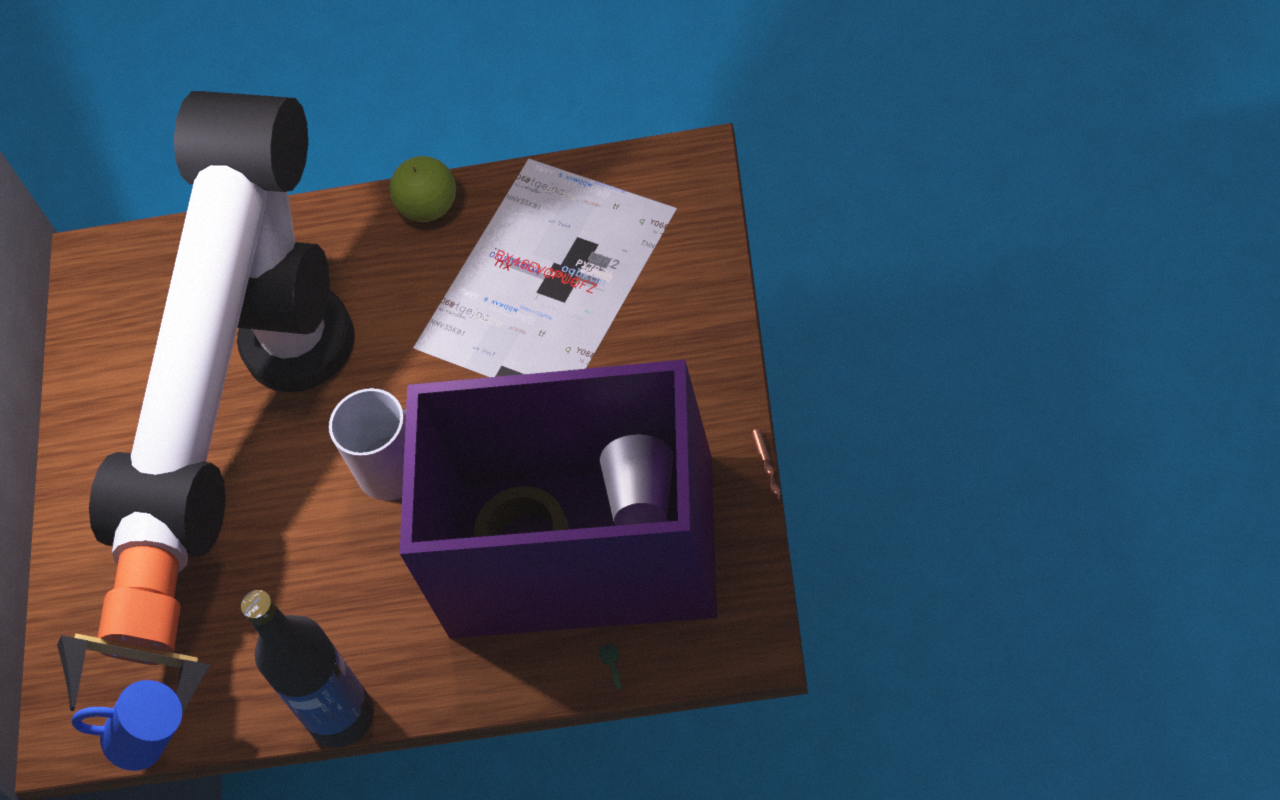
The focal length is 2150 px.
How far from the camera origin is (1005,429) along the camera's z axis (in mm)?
3187

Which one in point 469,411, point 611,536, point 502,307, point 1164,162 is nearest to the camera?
point 611,536

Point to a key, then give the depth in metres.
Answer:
(610, 660), 2.341 metres

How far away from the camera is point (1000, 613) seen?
3046 mm

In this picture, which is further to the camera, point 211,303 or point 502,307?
point 502,307

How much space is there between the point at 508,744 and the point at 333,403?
721 millimetres

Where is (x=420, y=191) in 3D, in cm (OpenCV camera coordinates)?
(-26.7, -25.4, 261.3)

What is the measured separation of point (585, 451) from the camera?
2.408m

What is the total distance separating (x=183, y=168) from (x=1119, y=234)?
5.137ft

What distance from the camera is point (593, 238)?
8.602 feet

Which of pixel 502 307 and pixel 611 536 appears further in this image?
pixel 502 307

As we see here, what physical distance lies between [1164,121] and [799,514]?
0.887 metres

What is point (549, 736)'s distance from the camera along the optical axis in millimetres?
3061

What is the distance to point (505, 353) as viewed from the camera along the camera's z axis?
2.560m

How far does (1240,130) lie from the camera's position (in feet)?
11.090

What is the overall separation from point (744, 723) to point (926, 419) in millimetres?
545

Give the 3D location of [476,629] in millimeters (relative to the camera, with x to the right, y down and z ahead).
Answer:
(-180, 253, 2368)

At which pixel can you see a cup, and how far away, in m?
(637, 479), 2.291 m

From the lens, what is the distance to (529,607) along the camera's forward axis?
7.607 ft
